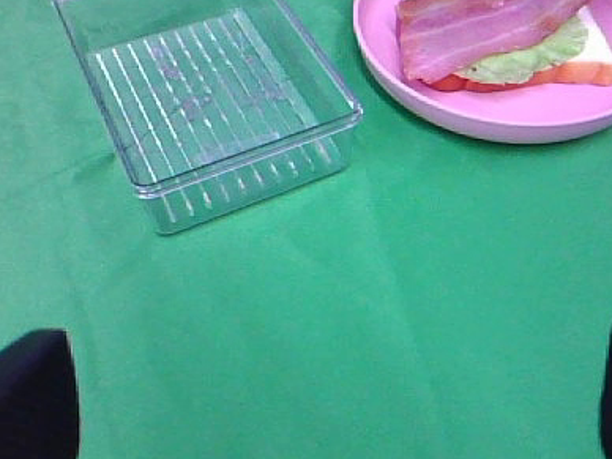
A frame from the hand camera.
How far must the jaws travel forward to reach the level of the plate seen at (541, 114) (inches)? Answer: 14.7 in.
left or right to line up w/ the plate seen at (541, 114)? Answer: Right.
